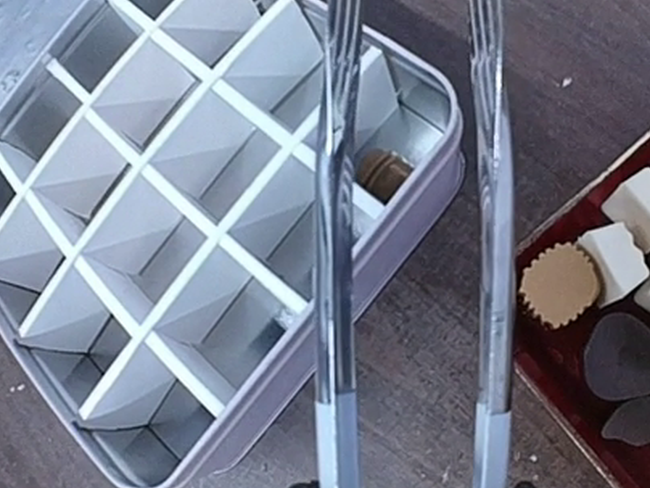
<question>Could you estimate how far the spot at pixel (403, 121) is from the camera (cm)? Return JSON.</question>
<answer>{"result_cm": 22.7}</answer>
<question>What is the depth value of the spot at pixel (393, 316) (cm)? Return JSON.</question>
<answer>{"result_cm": 21.5}</answer>
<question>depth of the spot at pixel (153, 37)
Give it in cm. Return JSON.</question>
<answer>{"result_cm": 21.4}</answer>
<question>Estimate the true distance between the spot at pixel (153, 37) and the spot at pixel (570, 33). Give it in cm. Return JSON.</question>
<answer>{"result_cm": 18.7}</answer>
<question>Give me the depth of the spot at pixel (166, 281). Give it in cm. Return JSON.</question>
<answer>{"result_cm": 23.9}</answer>
